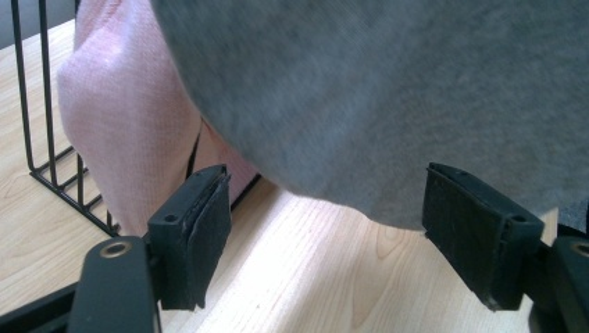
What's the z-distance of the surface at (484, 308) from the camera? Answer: 22.8 cm
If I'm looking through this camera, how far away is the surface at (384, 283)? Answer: 23.1 cm
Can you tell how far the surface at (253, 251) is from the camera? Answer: 23.6 cm
